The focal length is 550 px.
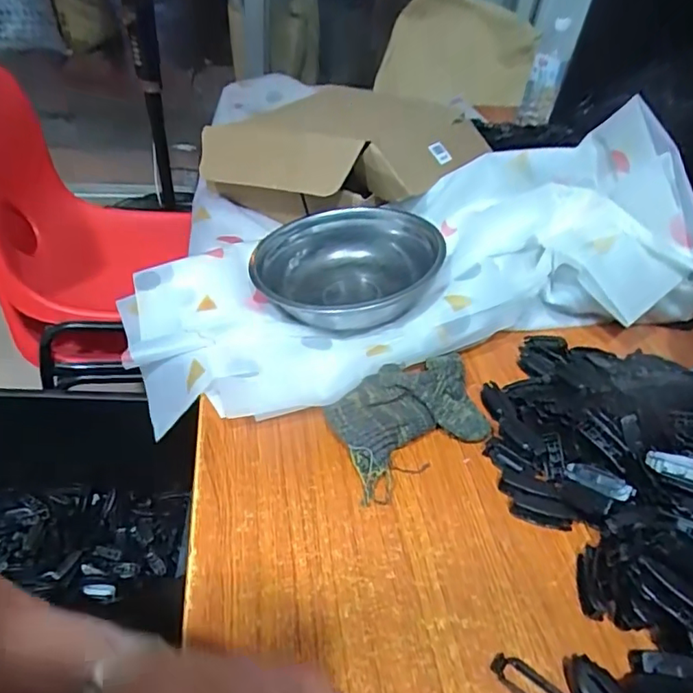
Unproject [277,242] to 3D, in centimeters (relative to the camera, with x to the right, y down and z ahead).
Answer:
(-7.7, -11.7, 61.8)

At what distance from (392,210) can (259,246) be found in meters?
0.161

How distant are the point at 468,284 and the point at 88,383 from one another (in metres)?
0.630

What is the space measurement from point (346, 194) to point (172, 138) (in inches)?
54.80

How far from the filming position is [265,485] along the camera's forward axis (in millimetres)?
442

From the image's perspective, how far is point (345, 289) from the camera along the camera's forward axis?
649mm

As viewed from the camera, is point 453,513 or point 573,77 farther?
point 573,77

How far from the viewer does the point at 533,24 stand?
1.602 m

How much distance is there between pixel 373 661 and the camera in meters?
0.351

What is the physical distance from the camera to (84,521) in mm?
932

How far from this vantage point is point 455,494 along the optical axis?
45.3 cm

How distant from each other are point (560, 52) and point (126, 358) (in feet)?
2.960

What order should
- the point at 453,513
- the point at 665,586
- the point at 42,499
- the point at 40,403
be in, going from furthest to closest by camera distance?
the point at 42,499, the point at 40,403, the point at 453,513, the point at 665,586

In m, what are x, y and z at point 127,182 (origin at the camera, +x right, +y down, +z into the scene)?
(-0.695, -0.521, 1.743)

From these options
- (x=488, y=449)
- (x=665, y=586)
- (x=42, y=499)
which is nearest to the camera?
(x=665, y=586)

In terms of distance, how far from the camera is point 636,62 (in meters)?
1.045

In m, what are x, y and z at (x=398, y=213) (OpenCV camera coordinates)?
(0.061, -0.155, 0.641)

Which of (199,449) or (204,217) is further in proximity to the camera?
(204,217)

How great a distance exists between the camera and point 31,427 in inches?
34.81

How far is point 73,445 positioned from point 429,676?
751 millimetres

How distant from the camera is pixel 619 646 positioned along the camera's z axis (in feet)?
1.224

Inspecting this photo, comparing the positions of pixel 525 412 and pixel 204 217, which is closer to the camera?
pixel 525 412

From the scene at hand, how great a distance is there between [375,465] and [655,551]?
203 millimetres
